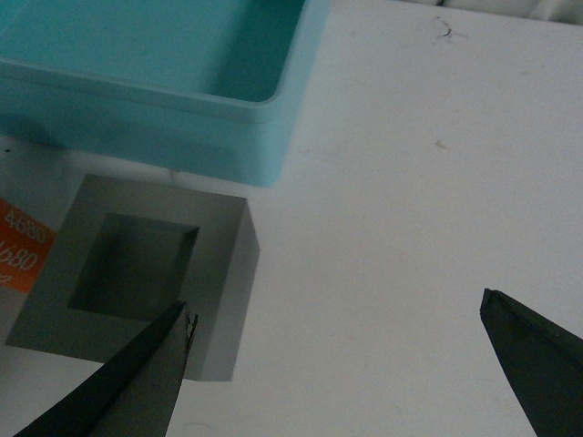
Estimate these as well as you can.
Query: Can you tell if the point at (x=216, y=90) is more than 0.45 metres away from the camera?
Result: no
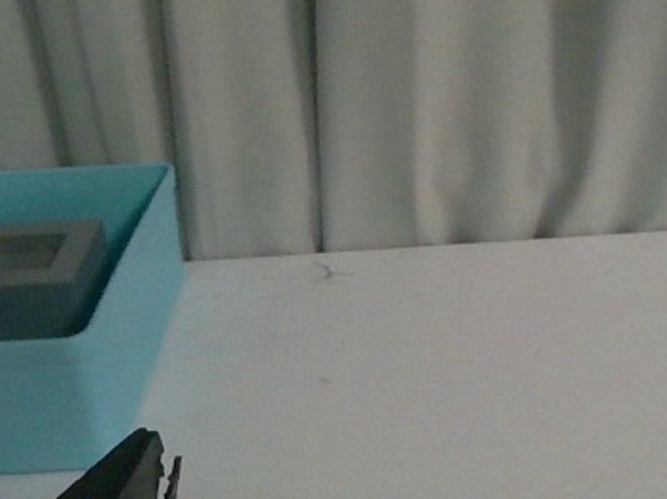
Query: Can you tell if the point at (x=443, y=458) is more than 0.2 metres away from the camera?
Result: yes
